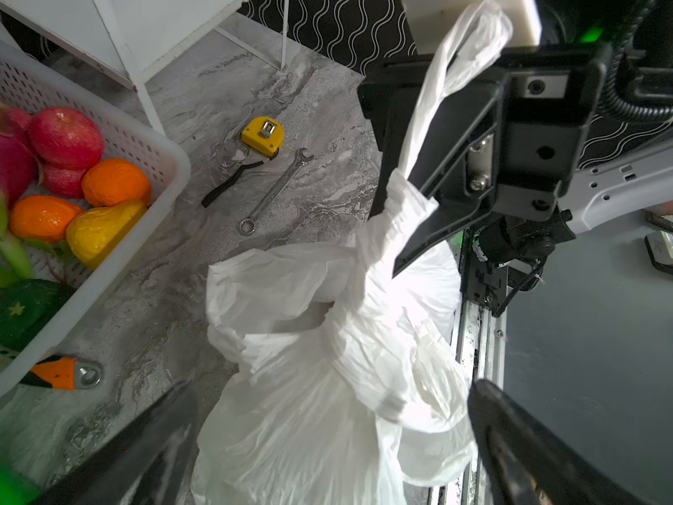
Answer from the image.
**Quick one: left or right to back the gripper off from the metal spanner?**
right

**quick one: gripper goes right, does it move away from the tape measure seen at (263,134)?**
yes

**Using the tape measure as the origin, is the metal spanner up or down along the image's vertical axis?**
down

